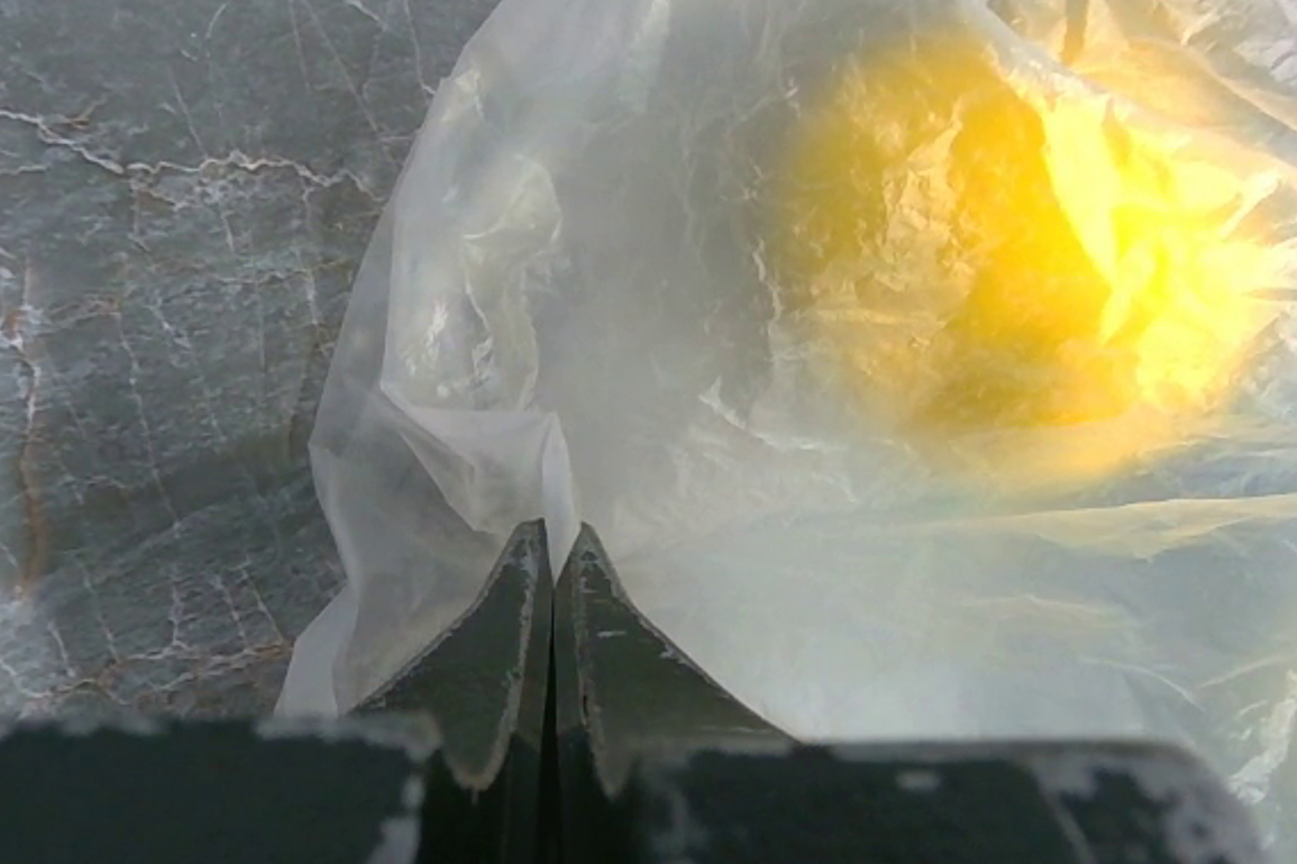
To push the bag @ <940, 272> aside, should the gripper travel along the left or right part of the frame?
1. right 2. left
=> 1.
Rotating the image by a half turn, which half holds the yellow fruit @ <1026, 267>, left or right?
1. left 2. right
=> 1.
